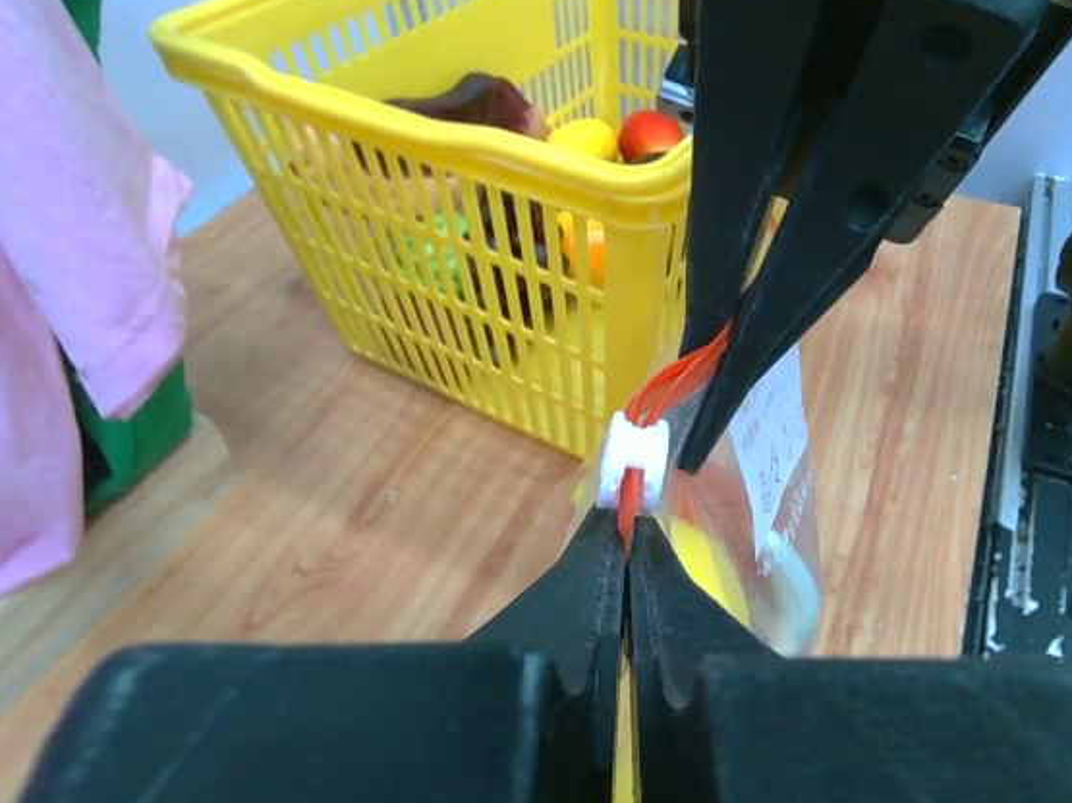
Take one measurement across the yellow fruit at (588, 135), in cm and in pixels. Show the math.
Physical span ≈ 5.7 cm
Opposite edges: (560, 127), (618, 144)
Span in the image = √((618 − 560)² + (144 − 127)²) = 60 px
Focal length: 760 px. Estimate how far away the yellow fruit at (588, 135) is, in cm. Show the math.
Distance from the camera = focal length × physical span ÷ span in the image = 760 × 5.7 ÷ 60 = 72.2 cm
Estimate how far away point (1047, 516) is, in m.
0.48
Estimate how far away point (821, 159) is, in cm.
13.6
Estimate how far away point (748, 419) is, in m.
0.23
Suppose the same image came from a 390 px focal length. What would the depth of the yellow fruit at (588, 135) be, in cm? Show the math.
Distance from the camera = focal length × physical span ÷ span in the image = 390 × 5.7 ÷ 60 = 37.0 cm
